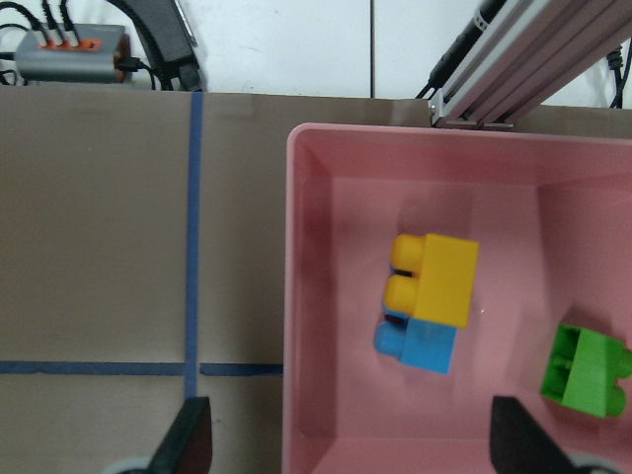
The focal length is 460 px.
lateral/vertical alignment correction for the yellow block
Give it in centimetres. Round it. Don't use digits.
Answer: right: seven centimetres / up: zero centimetres
How far should the end effector advance along its axis to be level with the yellow block, in centimetres? Round it. Don't use digits.
Answer: sixteen centimetres
